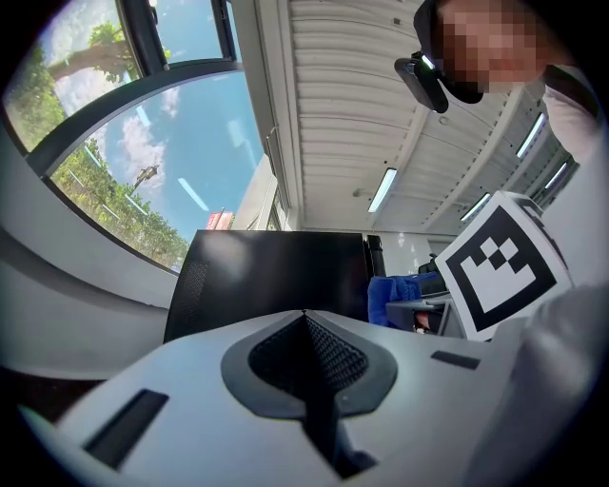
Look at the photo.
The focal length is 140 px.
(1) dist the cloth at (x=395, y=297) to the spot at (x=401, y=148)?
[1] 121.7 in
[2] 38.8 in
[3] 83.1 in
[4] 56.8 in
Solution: 1
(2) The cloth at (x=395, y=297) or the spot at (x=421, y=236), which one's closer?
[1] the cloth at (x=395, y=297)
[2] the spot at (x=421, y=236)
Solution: 1
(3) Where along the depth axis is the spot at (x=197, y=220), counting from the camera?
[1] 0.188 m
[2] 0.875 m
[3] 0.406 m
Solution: 2
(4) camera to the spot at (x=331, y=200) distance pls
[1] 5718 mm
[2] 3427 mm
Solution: 2
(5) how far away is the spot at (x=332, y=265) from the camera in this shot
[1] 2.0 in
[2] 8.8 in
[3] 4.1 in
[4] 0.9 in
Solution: 2
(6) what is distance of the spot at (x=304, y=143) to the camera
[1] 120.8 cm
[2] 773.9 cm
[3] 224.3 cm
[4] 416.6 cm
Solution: 3
